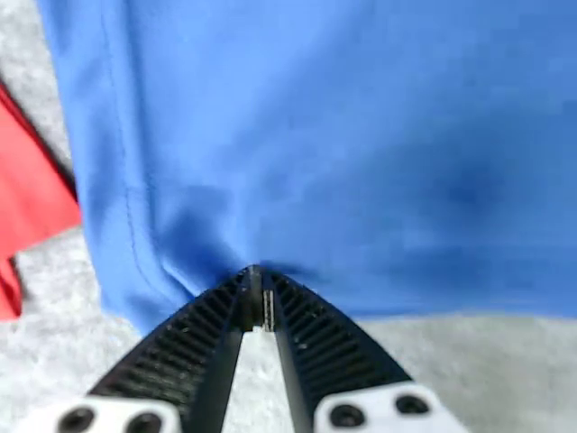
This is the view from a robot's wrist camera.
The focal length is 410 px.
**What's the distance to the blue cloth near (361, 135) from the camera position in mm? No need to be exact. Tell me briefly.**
Depth: 122 mm.

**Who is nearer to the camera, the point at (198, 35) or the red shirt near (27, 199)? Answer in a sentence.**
Pretty sure it's the point at (198, 35).

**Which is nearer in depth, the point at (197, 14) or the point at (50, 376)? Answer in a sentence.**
The closer one is the point at (197, 14).

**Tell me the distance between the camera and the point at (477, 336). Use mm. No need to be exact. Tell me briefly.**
Estimated at 163 mm.

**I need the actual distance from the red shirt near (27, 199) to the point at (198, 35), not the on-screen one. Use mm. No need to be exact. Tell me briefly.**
Estimated: 75 mm.

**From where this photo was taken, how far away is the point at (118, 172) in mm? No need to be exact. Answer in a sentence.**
I'd say 122 mm.

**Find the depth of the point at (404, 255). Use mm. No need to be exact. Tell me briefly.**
Estimated at 138 mm.

